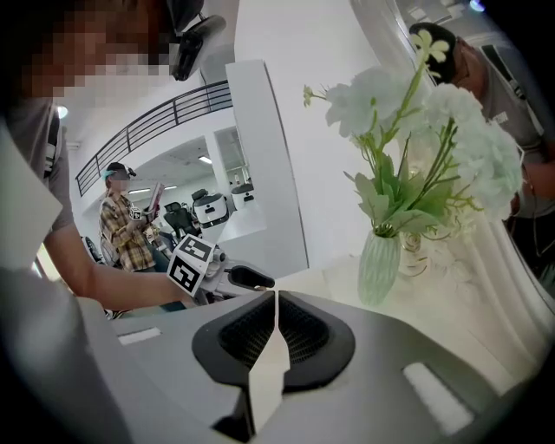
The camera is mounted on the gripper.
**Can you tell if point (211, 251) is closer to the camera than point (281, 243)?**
yes

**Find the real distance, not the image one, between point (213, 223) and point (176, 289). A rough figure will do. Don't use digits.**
two hundred three centimetres

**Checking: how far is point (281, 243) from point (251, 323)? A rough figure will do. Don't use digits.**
eighty-seven centimetres

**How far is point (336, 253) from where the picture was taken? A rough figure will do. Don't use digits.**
fifty centimetres

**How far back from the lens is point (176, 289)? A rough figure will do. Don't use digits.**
twenty-three centimetres

